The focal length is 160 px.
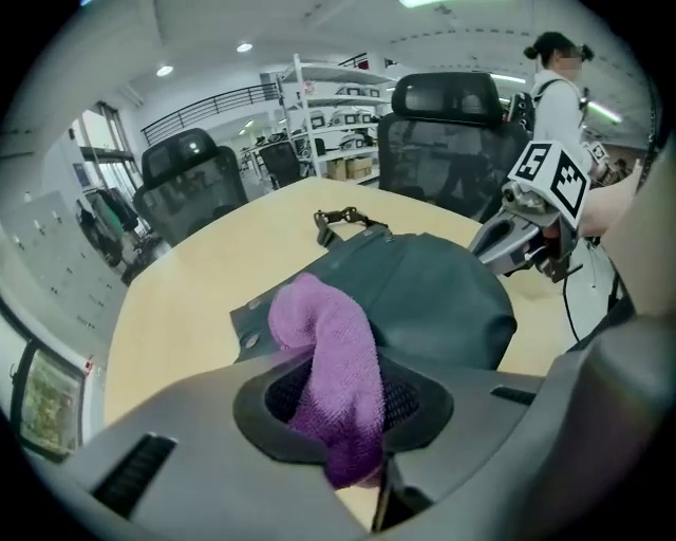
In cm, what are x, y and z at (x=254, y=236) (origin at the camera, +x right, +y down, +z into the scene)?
(-23.2, -9.5, 40.5)

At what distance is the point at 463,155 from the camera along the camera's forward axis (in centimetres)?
34.9

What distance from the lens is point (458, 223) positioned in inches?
12.73

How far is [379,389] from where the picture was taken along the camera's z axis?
69 mm

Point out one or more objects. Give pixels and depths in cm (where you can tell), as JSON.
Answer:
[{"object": "person", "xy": [555, 79]}, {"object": "backpack", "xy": [433, 300]}, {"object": "cloth", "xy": [336, 370], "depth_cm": 7.5}]

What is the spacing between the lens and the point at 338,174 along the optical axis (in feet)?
7.213

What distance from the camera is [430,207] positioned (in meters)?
0.386

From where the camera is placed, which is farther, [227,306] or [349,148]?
[349,148]

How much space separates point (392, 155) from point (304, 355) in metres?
0.695

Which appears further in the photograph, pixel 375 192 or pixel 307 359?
pixel 375 192

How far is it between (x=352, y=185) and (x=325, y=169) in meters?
2.167

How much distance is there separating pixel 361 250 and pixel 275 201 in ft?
1.656

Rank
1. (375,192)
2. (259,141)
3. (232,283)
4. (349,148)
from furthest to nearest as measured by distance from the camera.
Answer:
(259,141) > (349,148) > (375,192) > (232,283)

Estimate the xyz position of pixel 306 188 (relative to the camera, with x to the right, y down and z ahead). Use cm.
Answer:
(-13.3, -34.7, 62.2)

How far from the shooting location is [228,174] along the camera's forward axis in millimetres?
600

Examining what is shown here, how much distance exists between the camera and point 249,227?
1.464 feet

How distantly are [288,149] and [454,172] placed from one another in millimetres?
2220

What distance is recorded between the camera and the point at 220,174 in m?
0.568
